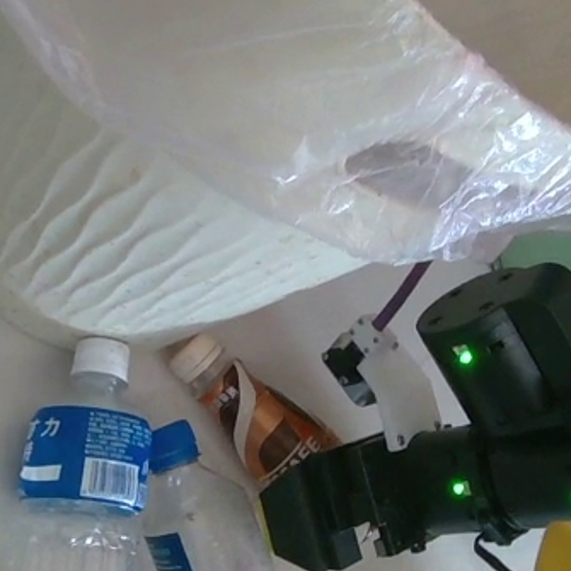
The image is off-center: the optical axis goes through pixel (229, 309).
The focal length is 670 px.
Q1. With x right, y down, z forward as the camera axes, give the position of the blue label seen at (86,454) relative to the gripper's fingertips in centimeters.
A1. -7.0, 3.4, 22.7

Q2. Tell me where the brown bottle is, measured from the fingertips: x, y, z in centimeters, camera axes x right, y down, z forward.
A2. 2.4, 4.0, 30.9

